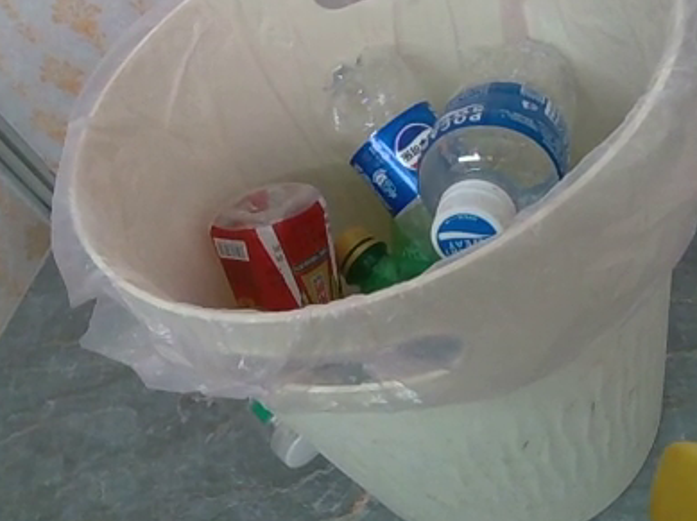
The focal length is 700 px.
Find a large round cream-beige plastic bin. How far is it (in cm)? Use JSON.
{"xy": [529, 423], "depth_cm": 28.7}
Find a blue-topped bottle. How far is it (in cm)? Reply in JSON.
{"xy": [497, 154], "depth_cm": 28.9}
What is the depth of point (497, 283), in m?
0.205
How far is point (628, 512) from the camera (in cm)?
40.6
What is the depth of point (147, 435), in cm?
58.3
